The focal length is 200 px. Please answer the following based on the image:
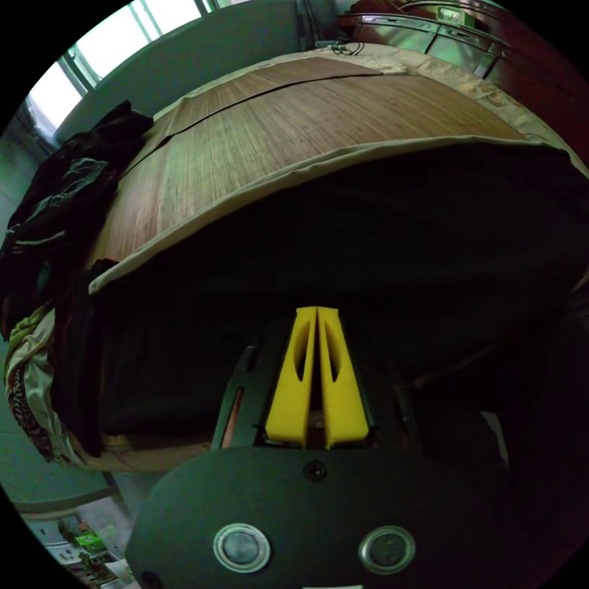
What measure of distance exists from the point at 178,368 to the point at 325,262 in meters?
0.225

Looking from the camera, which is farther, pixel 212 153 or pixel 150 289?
pixel 212 153

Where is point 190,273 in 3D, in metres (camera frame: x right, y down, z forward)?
(-0.140, -0.031, 0.256)

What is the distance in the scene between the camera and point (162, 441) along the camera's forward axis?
8.31 inches

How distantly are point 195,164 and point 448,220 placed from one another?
1.780 feet

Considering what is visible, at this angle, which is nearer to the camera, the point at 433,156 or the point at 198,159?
the point at 433,156

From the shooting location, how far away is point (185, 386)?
217mm

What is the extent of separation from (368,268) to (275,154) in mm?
313

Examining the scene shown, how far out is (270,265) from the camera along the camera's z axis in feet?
0.779

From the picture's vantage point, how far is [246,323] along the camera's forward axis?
0.753ft

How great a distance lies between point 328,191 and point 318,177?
33 millimetres

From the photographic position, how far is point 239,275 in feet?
0.797

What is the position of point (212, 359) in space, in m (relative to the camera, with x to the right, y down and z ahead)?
(-0.099, 0.075, 0.223)

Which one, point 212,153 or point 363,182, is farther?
point 212,153

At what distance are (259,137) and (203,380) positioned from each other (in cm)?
50.4

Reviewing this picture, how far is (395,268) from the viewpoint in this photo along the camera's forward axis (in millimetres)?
203

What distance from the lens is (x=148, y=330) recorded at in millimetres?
251

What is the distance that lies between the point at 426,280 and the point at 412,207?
0.356ft

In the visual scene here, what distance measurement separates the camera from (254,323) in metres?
0.227

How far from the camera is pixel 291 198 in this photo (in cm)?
25.8

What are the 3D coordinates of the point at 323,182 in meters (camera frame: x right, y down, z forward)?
(0.038, -0.158, 0.261)
